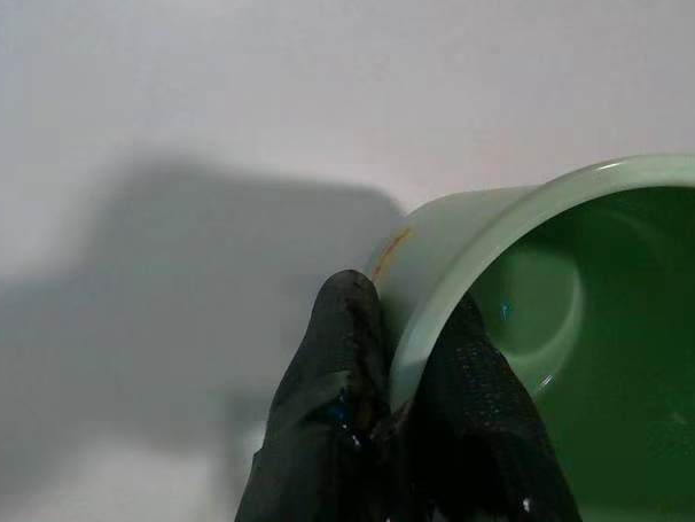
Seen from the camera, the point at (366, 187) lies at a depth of 14.6 cm.
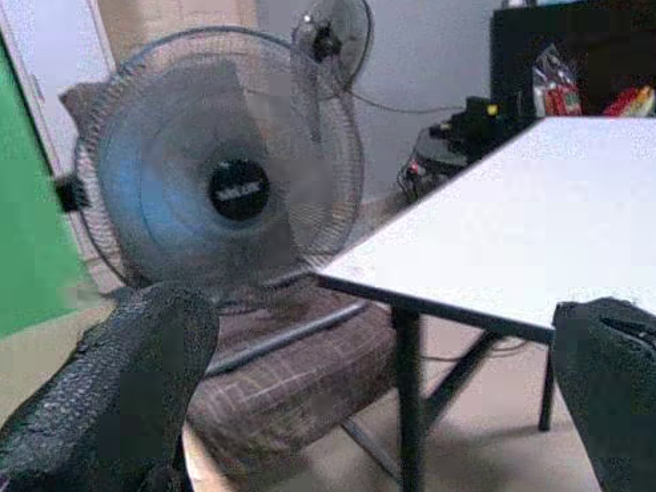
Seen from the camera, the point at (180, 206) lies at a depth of 77.6 cm.
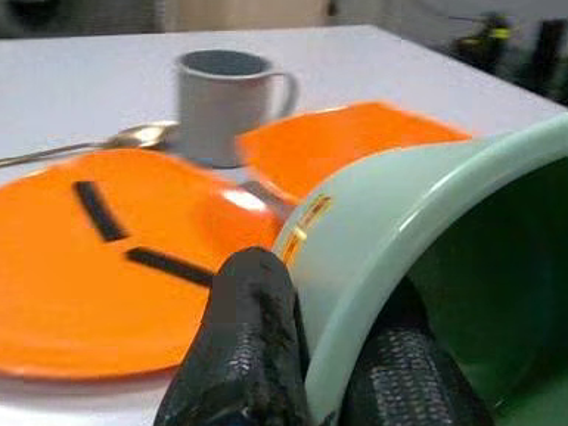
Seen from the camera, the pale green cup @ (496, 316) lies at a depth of 14.2 cm.
